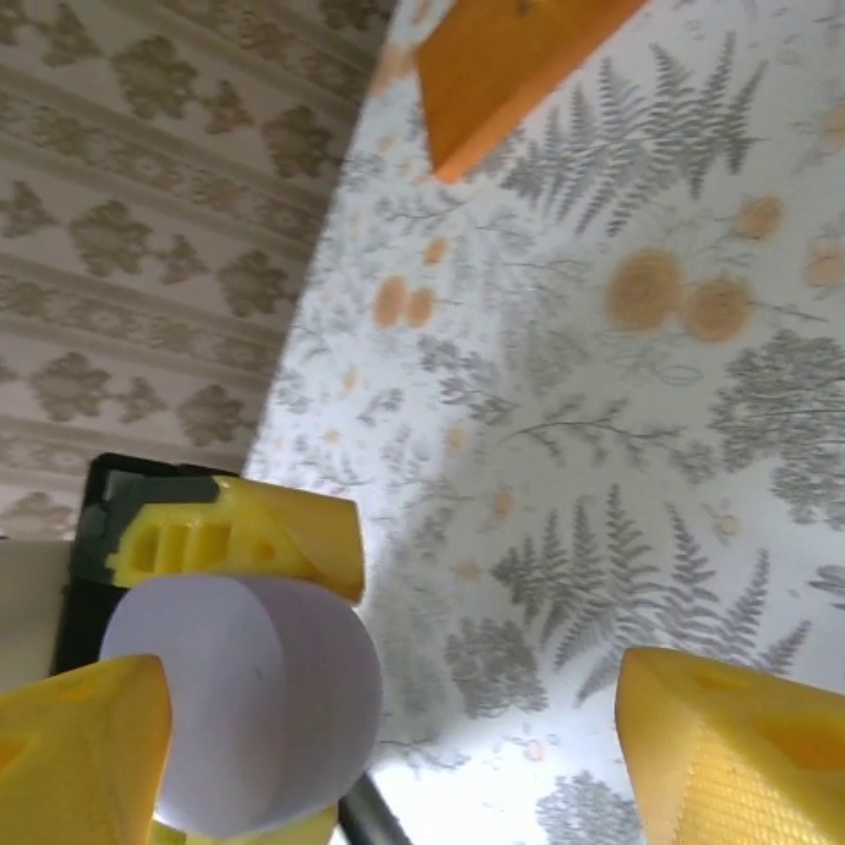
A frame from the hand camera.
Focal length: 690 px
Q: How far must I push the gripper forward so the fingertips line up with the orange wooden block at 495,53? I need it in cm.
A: 40.7 cm in the pointing direction.
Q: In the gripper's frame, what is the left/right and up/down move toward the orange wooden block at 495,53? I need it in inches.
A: Go 2.8 in right and 3.9 in up.
